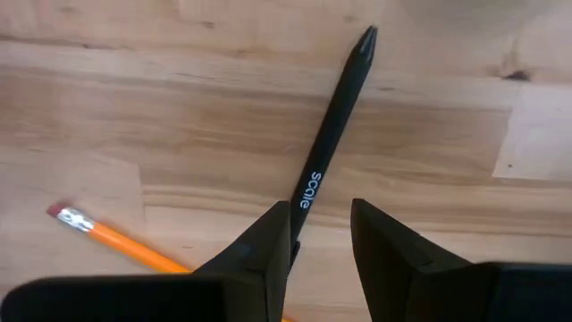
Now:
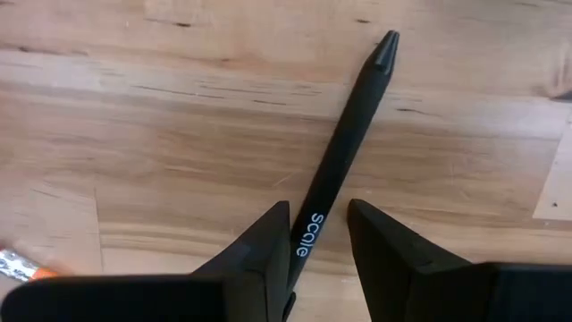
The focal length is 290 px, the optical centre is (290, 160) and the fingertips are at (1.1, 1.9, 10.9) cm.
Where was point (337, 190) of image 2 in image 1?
[331, 155]
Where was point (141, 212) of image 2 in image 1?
[176, 176]
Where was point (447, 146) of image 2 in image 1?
[420, 118]
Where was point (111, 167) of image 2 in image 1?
[151, 139]
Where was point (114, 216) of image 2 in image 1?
[154, 179]
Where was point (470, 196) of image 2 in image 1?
[441, 159]
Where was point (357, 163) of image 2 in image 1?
[347, 133]
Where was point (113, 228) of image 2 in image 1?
[154, 189]
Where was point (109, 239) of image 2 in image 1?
[150, 198]
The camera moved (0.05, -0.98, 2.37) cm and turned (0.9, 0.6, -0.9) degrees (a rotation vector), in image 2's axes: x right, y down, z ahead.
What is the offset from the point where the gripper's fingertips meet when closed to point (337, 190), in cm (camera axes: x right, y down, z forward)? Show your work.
Match in image 1: (331, 155)
Lens distortion: small
Without the rotation = (331, 155) rotated by (-0.9, -0.6, 0.9) degrees = (328, 160)
Parallax in y = 160 - 190 = -30 px
Pixels from centre = 160 - 160 = 0 px
Depth = (focal length * move down - pixels from centre * move ahead) / parallax = (290 * (-0.98) - 0 * 2.37) / (-30) = (-284.2 - 0) / (-30) = -284.2 / (-30) = 9.5 cm
Right of the camera = (x - centre x) * depth / focal length = (337 - 290) * 9.5 / 290 = 1.5 cm
Down from the camera = (y - centre y) * depth / focal length = (190 - 160) * 9.5 / 290 = 1.0 cm
From the fingertips = (right, down, depth) - fingertips = (1.5, 1.0, 9.5) - (1.1, 1.9, 10.9) = (0.4, -0.9, -1.4) cm
Would the fingertips close on that exact spot? maybe
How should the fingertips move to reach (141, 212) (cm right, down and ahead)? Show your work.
Match in image 1: (176, 176)
Lens distortion: small
Without the rotation = (176, 176) rotated by (-0.9, -0.6, 0.9) degrees = (172, 179)
Parallax in y = 179 - 212 = -33 px
Pixels from centre = 179 - 160 = 19 px
Depth = (focal length * move down - pixels from centre * move ahead) / parallax = (290 * (-0.98) - 19 * 2.37) / (-33) = (-284.2 - 45.03) / (-33) = -329.23 / (-33) = 10.0 cm
Right of the camera = (x - centre x) * depth / focal length = (141 - 290) * 10.0 / 290 = -5.1 cm
Down from the camera = (y - centre y) * depth / focal length = (212 - 160) * 10.0 / 290 = 1.8 cm
From the fingertips = (right, down, depth) - fingertips = (-5.1, 1.8, 10.0) - (1.1, 1.9, 10.9) = (-6.2, -0.1, -0.9) cm
Would the fingertips close on that exact spot? no
